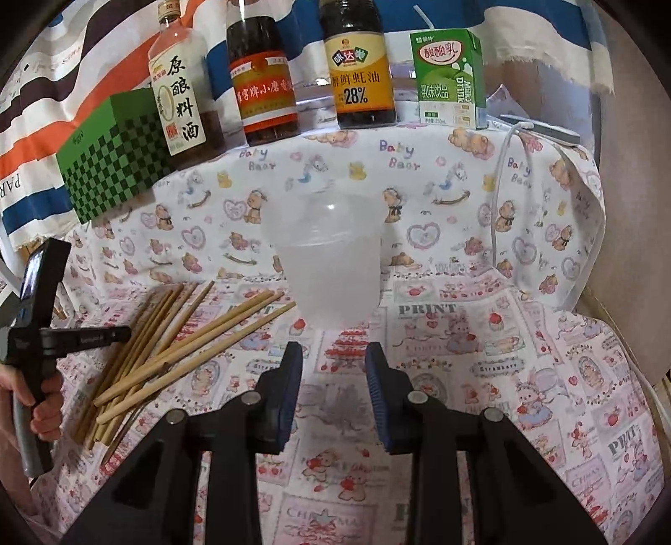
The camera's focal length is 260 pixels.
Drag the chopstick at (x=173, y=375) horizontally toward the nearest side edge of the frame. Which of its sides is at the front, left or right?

left

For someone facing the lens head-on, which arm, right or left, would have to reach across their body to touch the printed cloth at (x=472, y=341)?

right

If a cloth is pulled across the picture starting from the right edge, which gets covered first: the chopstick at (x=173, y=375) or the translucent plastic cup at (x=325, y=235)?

the translucent plastic cup

